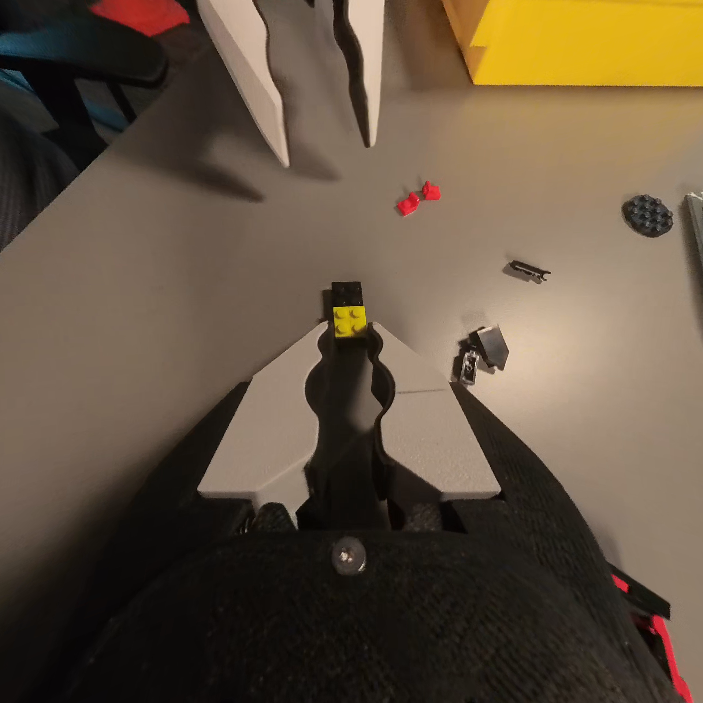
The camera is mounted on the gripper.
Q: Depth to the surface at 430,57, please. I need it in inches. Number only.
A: 9.1
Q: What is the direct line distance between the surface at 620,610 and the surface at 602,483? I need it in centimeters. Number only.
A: 13.1
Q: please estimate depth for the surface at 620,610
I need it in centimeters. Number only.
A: 4.7
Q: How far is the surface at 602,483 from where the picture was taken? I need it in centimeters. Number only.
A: 14.6
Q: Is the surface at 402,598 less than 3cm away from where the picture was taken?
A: No
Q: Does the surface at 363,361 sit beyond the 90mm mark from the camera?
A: Yes
